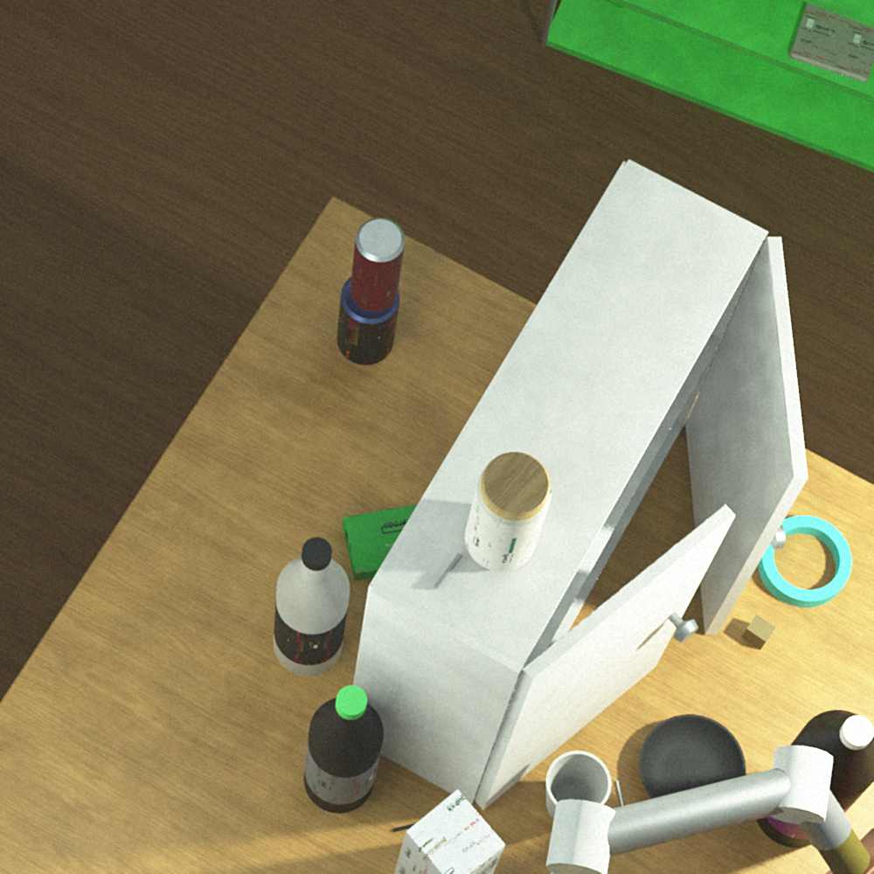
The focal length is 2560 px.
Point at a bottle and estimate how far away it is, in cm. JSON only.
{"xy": [310, 610], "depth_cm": 262.2}
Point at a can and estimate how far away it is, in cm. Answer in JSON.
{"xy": [377, 264], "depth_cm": 273.0}
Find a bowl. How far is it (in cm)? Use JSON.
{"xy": [689, 755], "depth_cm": 280.2}
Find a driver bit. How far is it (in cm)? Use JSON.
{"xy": [447, 571], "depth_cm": 234.7}
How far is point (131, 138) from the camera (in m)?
3.85
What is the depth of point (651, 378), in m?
2.44
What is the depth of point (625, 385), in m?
2.44
